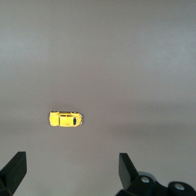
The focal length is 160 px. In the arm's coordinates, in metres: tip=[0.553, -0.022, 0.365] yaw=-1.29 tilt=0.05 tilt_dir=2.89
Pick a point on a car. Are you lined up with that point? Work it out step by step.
Car: pixel (65, 118)
Where the gripper would land: (82, 98)
Gap right in the image ≈ -0.054 m
Gap up in the image ≈ -0.058 m
Image right, in the arm's axes = (cos(yaw), sin(yaw)) = (cos(-1.29), sin(-1.29)) = (0.277, -0.961)
Image up, in the arm's axes = (-sin(yaw), cos(yaw)) = (0.961, 0.277)
Move = gap right * image right + gap up * image up = -0.054 * (0.277, -0.961) + (-0.058) * (0.961, 0.277) = (-0.071, 0.036) m
Target = tip + move = (0.553, -0.022) + (-0.071, 0.036) = (0.482, 0.014) m
Distance to move = sqrt((-0.071)^2 + 0.036^2) = 0.080 m
Lined up (within 0.02 m)? 0.080 >= 0.02, so no
